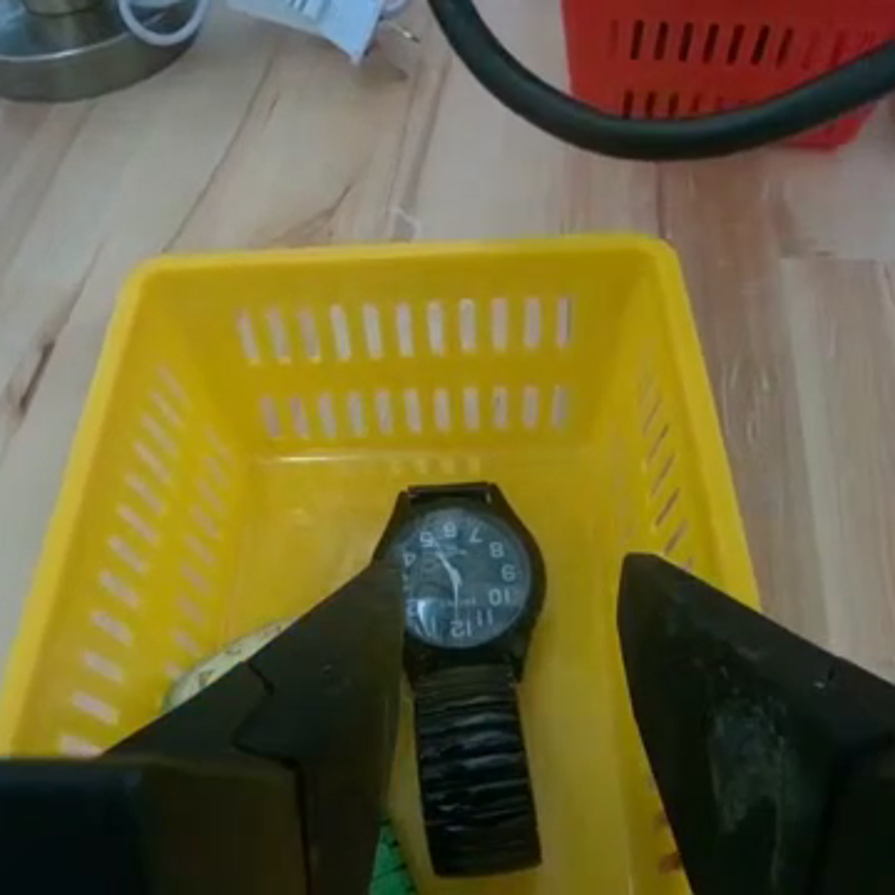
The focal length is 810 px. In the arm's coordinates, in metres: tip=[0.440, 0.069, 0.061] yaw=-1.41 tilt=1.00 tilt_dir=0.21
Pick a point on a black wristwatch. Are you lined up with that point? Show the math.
Black wristwatch: pixel (466, 657)
Where the gripper would land if it went straight down: (524, 714)
Offset right in the image ≈ -0.011 m
Offset up in the image ≈ 0.013 m
Image right, in the arm's axes = (cos(yaw), sin(yaw)) = (cos(-1.41), sin(-1.41)) = (0.160, -0.987)
Image up, in the arm's axes = (-sin(yaw), cos(yaw)) = (0.987, 0.160)
Move = offset right × image right + offset up × image up = -0.011 × (0.160, -0.987) + 0.013 × (0.987, 0.160) = (0.011, 0.013) m
Goal = tip + move = (0.440, 0.069) + (0.011, 0.013) = (0.451, 0.082) m
Length of the move = √(0.011² + 0.013²) = 0.017 m
Lined up (within 0.02 m)? 0.017 < 0.02, so yes
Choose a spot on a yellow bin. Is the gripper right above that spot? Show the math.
Yellow bin: pixel (394, 299)
Where the gripper would land if it went straight down: (524, 714)
Offset right in the image ≈ -0.022 m
Offset up in the image ≈ 0.081 m
Image right, in the arm's axes = (cos(yaw), sin(yaw)) = (cos(-1.41), sin(-1.41)) = (0.160, -0.987)
Image up, in the arm's axes = (-sin(yaw), cos(yaw)) = (0.987, 0.160)
Move = offset right × image right + offset up × image up = -0.022 × (0.160, -0.987) + 0.081 × (0.987, 0.160) = (0.076, 0.035) m
Goal = tip + move = (0.440, 0.069) + (0.076, 0.035) = (0.516, 0.104) m
Length of the move = √(0.076² + 0.035²) = 0.084 m
Lined up (within 0.02 m)? 0.084 ≥ 0.02, so no
